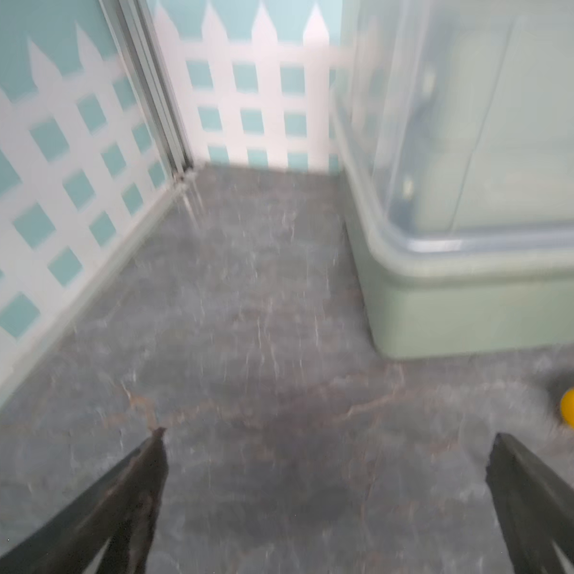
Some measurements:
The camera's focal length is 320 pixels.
### do i go right to grab the green toolbox at (559, 279)?
yes

### how far ahead along the gripper direction is the green toolbox at (559, 279)
Give it in mm. A rough figure will do. Just the number.
77

### As seen by the hand camera, should the hand move up or down to line up on the green toolbox at (559, 279)?
up

